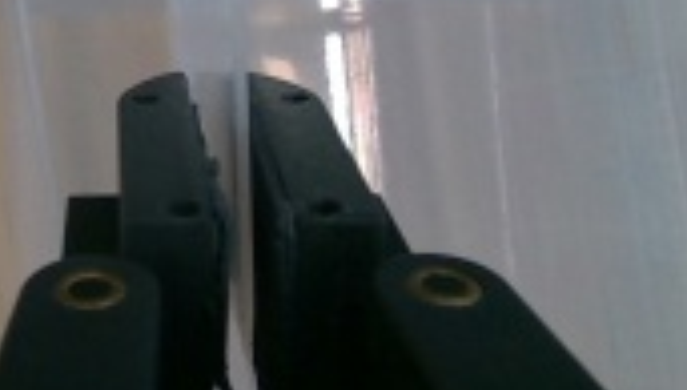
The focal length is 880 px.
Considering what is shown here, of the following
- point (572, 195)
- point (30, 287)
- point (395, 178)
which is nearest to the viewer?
point (30, 287)

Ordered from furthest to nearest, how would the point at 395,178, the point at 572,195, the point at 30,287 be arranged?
the point at 572,195, the point at 395,178, the point at 30,287

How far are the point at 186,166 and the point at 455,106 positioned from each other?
5.06 inches

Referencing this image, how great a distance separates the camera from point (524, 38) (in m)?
0.217

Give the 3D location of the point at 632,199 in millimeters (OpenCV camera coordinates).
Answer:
(68, 0, 236)

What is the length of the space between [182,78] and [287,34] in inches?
2.74

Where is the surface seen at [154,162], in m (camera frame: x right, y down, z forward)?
(-0.019, -0.003, 0.088)

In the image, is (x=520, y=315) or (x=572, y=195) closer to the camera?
(x=520, y=315)

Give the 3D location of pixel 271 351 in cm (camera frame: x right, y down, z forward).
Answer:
(-0.7, 1.5, 8.6)

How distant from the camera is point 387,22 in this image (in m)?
0.197

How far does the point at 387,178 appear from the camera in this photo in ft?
0.658

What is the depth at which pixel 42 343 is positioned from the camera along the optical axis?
6.3 centimetres

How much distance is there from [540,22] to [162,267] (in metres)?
0.161

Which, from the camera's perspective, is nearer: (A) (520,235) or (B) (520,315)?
(B) (520,315)

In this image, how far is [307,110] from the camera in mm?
104

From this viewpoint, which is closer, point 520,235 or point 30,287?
point 30,287

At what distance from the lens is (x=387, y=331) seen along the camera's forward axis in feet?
0.237

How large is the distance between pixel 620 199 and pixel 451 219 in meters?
0.049

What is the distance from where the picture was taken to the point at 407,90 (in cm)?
20.1

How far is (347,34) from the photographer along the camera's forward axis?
0.192 meters

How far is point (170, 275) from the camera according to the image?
7.9 cm

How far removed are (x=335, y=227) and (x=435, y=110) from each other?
12.9cm
